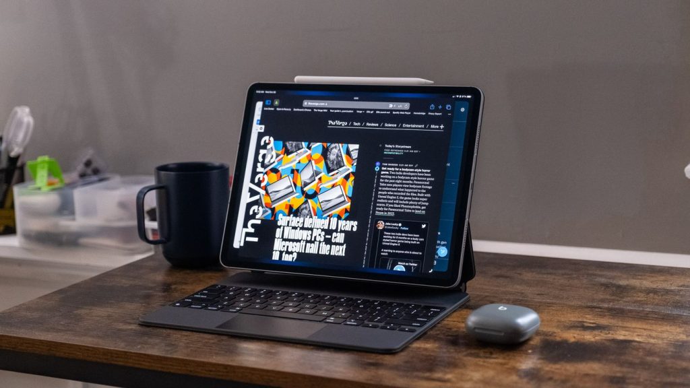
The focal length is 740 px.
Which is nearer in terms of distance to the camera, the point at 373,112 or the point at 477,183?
the point at 373,112

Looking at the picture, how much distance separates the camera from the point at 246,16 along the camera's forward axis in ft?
5.70

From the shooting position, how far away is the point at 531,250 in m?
1.53

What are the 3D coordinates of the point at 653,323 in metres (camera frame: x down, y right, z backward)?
(0.16, 0.37, -0.89)

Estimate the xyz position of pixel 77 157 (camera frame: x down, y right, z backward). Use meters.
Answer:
(-0.10, -0.70, -1.94)

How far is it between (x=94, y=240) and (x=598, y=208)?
1.10 metres

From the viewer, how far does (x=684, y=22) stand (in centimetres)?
140

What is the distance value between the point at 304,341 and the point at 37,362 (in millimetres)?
320

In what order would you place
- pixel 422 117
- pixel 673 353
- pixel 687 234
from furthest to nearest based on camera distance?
1. pixel 687 234
2. pixel 422 117
3. pixel 673 353

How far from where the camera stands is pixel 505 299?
101 cm

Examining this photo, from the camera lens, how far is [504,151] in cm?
157

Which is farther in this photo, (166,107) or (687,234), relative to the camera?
(166,107)

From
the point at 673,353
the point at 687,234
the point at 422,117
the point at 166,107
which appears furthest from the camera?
the point at 166,107

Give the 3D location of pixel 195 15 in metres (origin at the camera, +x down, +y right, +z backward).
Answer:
(-0.43, -0.36, -1.78)

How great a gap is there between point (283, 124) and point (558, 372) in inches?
21.8

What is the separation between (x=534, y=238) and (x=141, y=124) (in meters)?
1.00

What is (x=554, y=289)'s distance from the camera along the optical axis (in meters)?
1.05

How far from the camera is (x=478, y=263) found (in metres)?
1.21

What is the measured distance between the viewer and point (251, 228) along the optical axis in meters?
1.09

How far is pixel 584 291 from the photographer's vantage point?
104cm

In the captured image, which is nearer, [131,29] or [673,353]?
[673,353]

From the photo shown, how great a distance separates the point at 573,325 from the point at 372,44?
3.05 feet

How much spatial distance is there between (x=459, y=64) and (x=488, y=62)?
0.21ft
